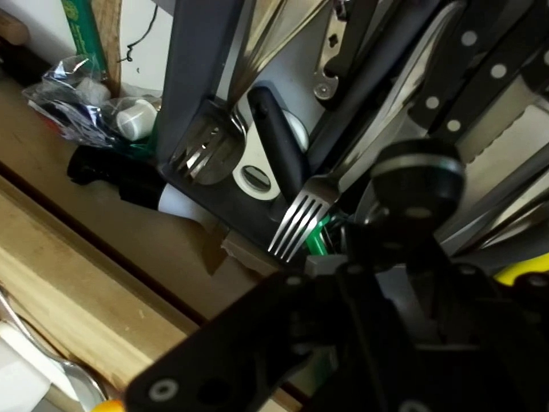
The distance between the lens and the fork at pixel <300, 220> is 32 cm.
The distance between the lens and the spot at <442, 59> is 22 cm.
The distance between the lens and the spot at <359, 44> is 24 cm.
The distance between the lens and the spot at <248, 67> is 29 cm.
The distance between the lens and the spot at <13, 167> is 43 cm.
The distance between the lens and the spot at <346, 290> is 11 cm.
